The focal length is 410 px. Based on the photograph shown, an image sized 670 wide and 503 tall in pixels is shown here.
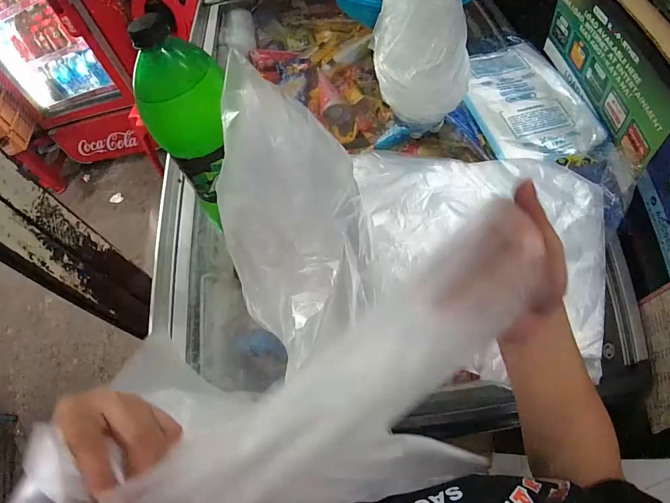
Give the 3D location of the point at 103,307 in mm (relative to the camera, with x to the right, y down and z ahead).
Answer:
(-325, 75, 512)

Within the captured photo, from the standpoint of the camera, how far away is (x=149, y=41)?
3.543 ft

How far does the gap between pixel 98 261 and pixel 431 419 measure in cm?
49.7

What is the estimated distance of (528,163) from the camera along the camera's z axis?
1.665 ft

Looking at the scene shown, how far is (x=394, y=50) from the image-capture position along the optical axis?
1.312 feet

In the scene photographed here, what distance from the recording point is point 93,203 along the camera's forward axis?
1.64m

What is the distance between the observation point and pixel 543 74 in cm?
58.0

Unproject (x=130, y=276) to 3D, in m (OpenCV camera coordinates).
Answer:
(-0.316, 0.036, 0.584)

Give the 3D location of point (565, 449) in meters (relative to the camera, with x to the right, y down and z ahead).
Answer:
(0.167, 0.131, 0.230)

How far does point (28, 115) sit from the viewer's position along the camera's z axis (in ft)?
4.36

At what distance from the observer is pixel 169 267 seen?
20.54 inches

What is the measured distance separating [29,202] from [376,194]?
43.9cm

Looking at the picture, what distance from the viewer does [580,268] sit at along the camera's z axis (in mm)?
452

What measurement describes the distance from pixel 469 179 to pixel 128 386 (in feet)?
1.59

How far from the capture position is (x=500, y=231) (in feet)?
0.54
